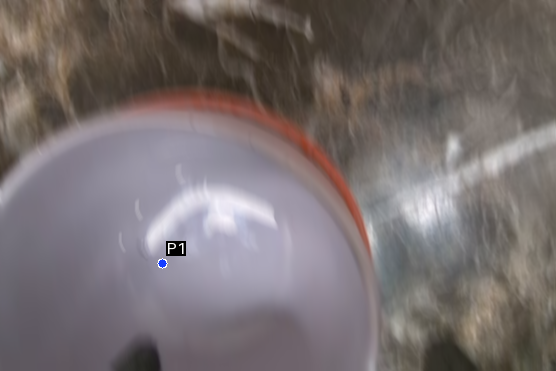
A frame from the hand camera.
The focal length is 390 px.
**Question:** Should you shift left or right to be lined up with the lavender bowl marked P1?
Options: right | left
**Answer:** left

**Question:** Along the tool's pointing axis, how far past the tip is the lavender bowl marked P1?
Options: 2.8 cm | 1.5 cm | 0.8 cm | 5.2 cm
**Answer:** 5.2 cm

